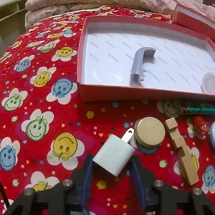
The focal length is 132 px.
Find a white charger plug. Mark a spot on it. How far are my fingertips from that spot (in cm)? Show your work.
Where the fingertips would meet: pixel (111, 158), depth ≈ 13.1 cm
White charger plug: pixel (114, 159), depth ≈ 10.3 cm
Forward = object depth - fingertip depth = 10.3 - 13.1 = -2.8 cm
Right of the fingertips ≈ 0.3 cm
Down from the fingertips ≈ -0.7 cm
Straight-line distance = √(forward² + right² + down²) = √((-2.8)² + 0.3² + (-0.7)²) = 2.9 cm
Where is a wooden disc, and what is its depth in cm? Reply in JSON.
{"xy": [149, 131], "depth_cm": 12.5}
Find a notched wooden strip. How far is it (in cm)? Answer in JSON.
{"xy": [183, 155], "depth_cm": 12.0}
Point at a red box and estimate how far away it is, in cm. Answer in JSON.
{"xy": [138, 94], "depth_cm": 13.0}
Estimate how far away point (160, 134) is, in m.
0.125
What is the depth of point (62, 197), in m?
0.064
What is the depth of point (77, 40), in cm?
19.3
